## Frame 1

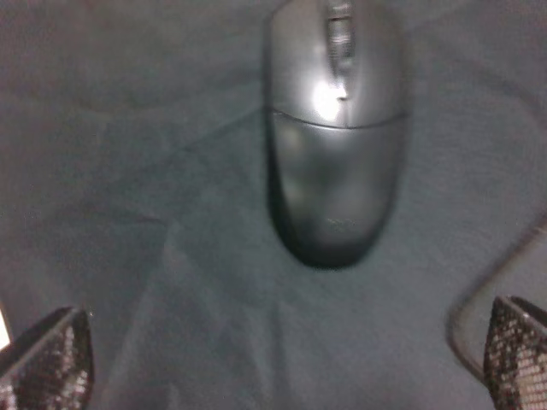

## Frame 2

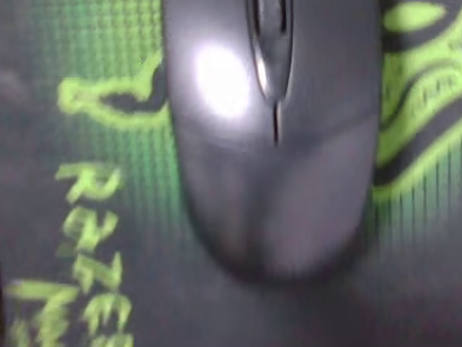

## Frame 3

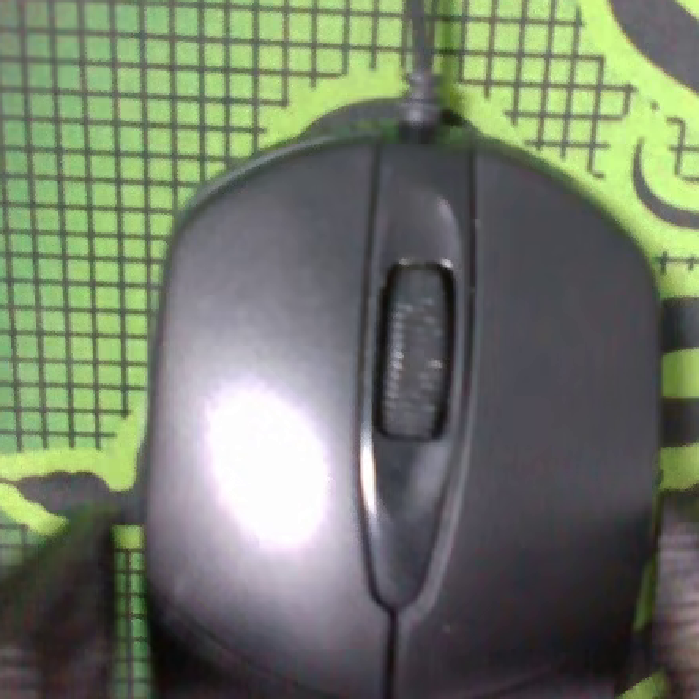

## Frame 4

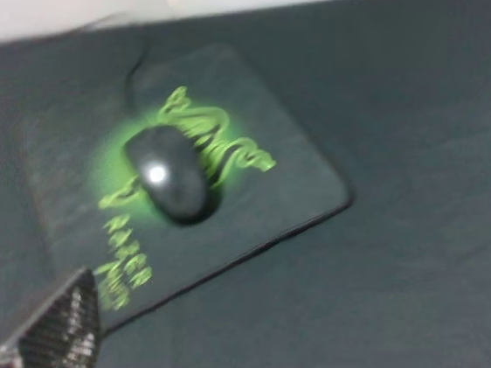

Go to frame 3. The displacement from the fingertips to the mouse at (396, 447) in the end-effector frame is 0.2 centimetres to the right, 2.3 centimetres up and 1.1 centimetres back.
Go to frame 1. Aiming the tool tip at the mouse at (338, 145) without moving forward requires 2.5 centimetres to the right and 1.8 centimetres up.
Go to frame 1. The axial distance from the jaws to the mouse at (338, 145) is 9.7 centimetres.
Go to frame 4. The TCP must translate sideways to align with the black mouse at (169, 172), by 8.5 centimetres to the left.
